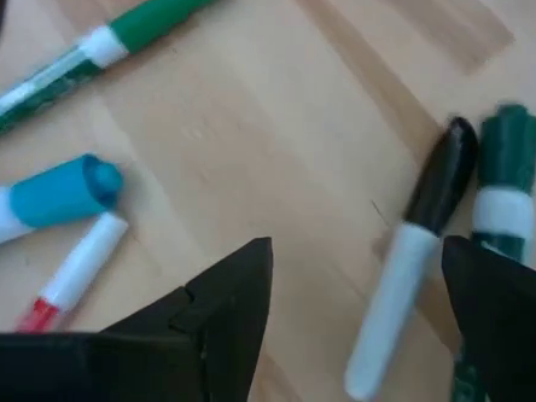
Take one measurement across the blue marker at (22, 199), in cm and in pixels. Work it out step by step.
Real span ≈ 1.4 cm
Edges: (17, 183), (32, 229)
Span in the image = sqrt((32 - 17)^2 + (229 - 183)^2) = 48 px
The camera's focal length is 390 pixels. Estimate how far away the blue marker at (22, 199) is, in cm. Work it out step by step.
Depth = focal length * real span / span in the image = 390 * 1.4 / 48 = 11.4 cm
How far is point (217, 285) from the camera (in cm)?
7.4
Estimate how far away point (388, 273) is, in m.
0.115
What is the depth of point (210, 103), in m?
0.136
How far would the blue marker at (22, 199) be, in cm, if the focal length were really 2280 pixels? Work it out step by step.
Depth = focal length * real span / span in the image = 2280 * 1.4 / 48 = 66.5 cm
